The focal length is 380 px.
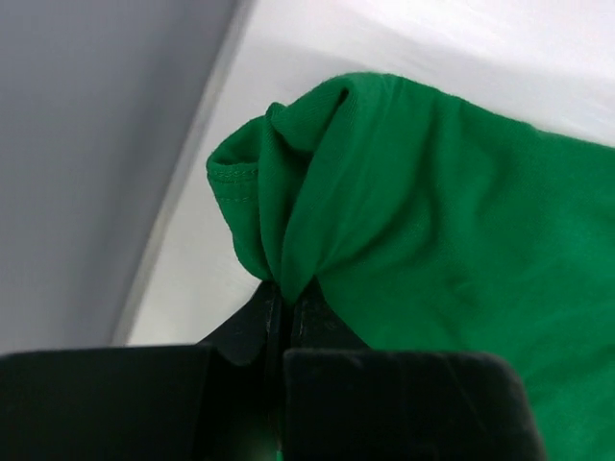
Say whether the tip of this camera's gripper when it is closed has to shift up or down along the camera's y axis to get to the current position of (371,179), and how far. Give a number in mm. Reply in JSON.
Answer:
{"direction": "up", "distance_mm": 38}

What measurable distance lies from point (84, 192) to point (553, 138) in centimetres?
20.9

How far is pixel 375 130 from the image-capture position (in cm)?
13.8

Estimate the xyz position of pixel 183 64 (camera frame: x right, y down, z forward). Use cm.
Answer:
(-6.1, -8.3, 18.0)

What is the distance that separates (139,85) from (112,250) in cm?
9.4

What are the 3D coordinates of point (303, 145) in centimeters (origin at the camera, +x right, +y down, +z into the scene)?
(-0.2, -3.2, 13.1)

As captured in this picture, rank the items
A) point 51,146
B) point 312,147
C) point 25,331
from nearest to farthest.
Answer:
point 312,147 → point 51,146 → point 25,331

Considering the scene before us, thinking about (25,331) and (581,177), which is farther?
(25,331)

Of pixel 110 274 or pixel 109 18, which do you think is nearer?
pixel 109 18

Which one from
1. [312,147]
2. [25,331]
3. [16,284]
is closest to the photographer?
[312,147]

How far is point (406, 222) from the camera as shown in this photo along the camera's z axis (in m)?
0.15

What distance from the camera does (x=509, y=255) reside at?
151mm

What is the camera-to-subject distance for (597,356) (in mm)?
152

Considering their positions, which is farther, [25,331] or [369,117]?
[25,331]

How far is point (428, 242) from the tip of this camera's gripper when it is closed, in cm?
5.6

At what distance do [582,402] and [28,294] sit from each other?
259 mm

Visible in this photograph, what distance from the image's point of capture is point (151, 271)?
201 mm

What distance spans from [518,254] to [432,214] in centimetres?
3.8

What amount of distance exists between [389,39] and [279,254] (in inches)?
3.95

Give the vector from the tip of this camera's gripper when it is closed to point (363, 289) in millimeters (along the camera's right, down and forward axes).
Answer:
(28, 6, 9)

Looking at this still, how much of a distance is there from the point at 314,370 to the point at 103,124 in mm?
182

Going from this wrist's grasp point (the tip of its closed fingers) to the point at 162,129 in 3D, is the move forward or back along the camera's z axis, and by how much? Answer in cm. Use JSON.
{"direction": "forward", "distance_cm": 4.2}

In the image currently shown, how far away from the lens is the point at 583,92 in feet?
0.48

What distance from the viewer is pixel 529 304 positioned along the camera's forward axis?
0.15 m

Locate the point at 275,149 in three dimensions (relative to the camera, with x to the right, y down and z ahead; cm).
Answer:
(-1.2, -3.0, 12.8)

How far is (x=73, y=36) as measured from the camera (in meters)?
0.14

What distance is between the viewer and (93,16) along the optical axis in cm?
14.3
